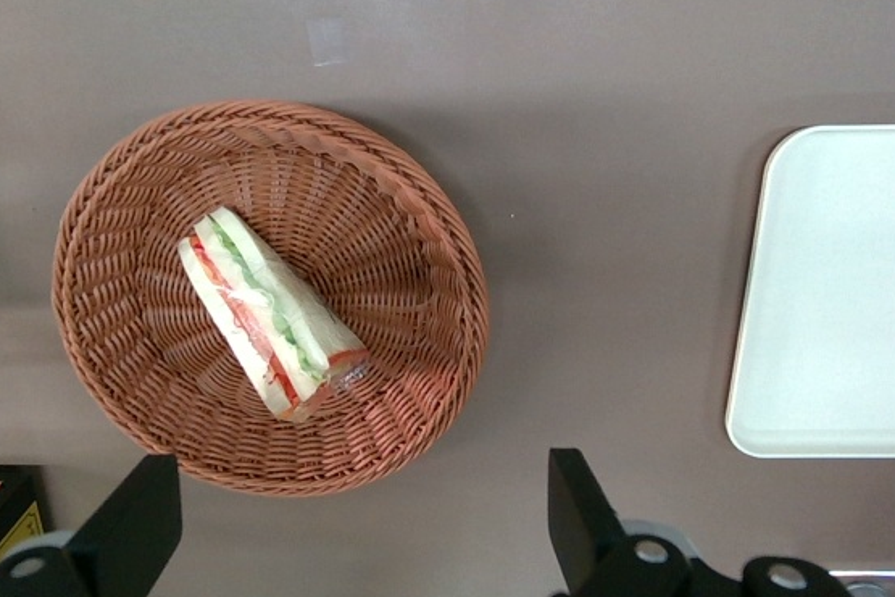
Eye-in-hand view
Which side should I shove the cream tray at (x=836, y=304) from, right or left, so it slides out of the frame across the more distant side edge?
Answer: Right
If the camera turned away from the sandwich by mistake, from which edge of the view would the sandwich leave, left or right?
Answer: Left
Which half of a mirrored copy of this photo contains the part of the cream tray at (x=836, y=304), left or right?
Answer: Left
